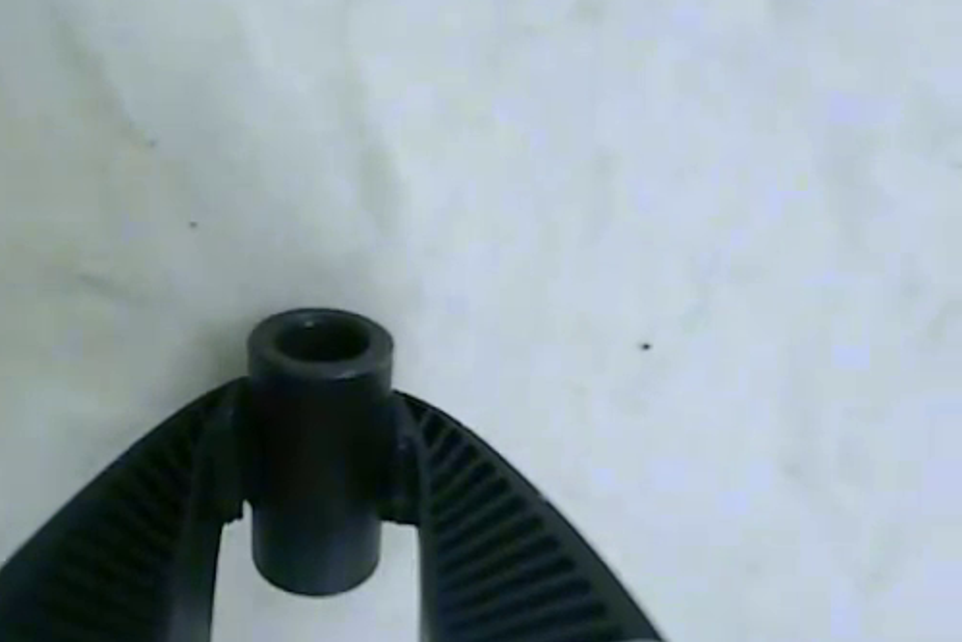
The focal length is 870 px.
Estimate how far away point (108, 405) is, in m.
0.130
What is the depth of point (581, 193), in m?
0.123
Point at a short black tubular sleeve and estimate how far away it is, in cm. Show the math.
Position in the image: (320, 508)
Opposite edges: (302, 593), (334, 310)
Size in pixels = sqrt((334 - 302)^2 + (593 - 310)^2) = 285 px
True size ≈ 4.1 cm
Depth = focal length * true size / size in pixels = 870 * 4.1 / 285 = 12.5 cm
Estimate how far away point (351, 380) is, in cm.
11.2
